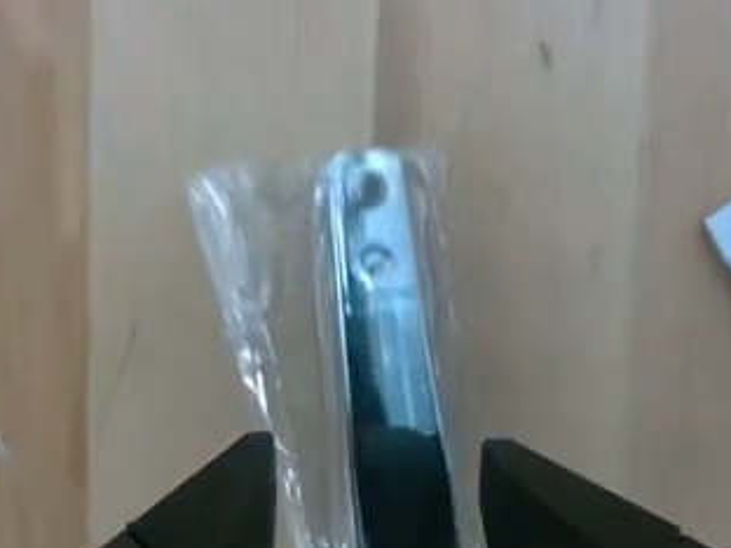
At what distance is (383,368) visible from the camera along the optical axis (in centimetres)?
11.7

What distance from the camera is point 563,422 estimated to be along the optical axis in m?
0.129

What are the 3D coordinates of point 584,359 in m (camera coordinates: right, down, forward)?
(0.037, 0.015, 0.130)

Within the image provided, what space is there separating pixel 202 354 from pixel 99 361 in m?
0.016

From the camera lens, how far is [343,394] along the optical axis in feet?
0.387

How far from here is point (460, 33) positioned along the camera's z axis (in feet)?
0.409

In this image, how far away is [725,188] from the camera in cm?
13.6

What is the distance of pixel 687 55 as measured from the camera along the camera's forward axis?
0.134 m

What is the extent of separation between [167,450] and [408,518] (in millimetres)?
39

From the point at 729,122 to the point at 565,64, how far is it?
0.032m

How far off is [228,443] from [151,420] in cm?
1.2

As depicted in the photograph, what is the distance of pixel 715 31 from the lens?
13.5 cm

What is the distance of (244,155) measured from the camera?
117 mm

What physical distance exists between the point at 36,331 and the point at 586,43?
0.324 ft

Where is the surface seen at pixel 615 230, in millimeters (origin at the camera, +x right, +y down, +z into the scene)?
(41, -7, 131)

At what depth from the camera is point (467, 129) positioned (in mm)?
125

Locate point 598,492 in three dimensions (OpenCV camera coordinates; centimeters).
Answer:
(2.6, 2.5, 8.6)

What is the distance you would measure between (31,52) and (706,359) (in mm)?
120
